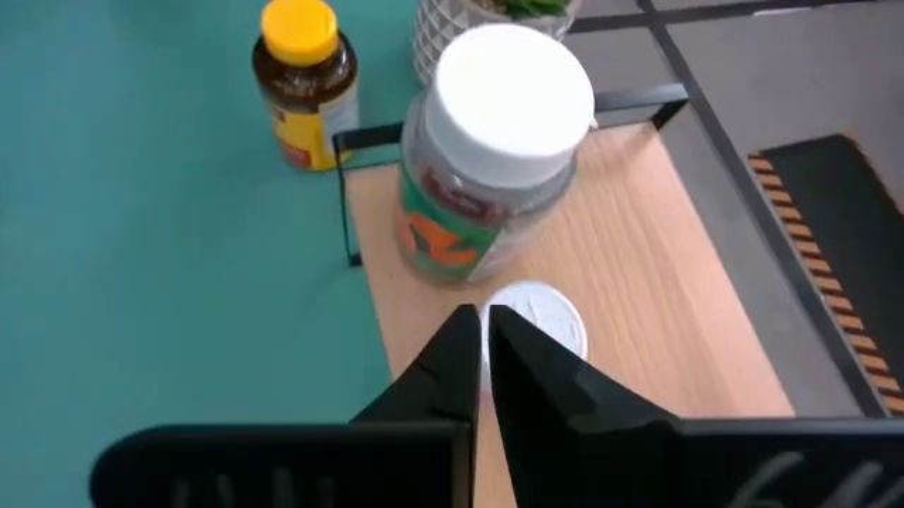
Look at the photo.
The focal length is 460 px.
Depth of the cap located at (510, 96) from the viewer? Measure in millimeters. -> approximately 136 millimeters
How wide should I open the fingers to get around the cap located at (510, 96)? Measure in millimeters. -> approximately 47 millimeters
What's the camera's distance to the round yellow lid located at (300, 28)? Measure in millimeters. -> approximately 291 millimeters
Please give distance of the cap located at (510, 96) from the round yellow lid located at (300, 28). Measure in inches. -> approximately 8.4 inches
